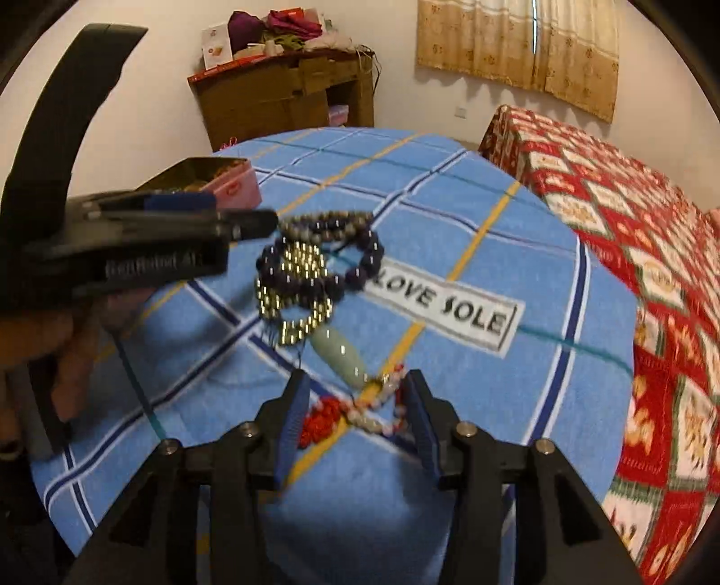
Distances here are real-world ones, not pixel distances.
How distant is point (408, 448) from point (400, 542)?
40mm

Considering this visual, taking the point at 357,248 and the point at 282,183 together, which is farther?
the point at 282,183

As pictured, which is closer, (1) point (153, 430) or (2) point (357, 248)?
(1) point (153, 430)

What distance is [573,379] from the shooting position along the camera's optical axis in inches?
3.73

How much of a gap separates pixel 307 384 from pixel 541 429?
103mm

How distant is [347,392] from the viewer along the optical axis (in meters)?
0.12

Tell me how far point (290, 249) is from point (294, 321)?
0.176 feet

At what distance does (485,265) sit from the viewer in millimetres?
159

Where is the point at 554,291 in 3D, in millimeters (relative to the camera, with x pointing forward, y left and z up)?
(128, -118, 9)

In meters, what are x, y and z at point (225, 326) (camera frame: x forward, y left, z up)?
(0.154, 0.076, -0.012)

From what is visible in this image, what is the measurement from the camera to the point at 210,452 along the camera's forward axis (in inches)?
2.70

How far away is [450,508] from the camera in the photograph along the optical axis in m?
0.08

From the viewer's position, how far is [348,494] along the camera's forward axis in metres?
0.09

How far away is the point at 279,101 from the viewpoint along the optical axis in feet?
2.97

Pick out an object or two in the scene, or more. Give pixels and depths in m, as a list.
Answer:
- pale green jade pendant (342, 356): 0.136 m

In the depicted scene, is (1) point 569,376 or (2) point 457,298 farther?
(2) point 457,298

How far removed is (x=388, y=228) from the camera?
0.647ft

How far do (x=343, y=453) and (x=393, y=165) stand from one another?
0.27 meters
